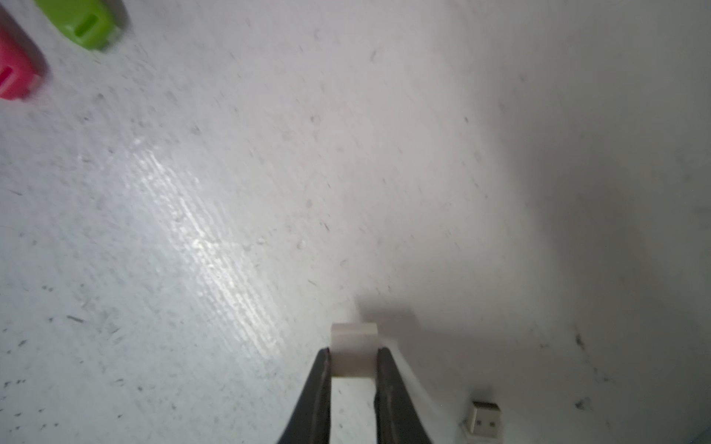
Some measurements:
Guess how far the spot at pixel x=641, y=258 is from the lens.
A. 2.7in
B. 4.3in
B.

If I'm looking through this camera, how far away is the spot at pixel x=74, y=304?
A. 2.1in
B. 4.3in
B.

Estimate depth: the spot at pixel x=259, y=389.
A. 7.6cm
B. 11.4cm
B.

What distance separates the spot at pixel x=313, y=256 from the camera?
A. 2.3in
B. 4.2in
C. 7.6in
B.

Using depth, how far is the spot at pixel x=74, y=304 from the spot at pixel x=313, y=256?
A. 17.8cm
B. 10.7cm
B.

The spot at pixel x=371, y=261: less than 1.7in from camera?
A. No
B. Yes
A.

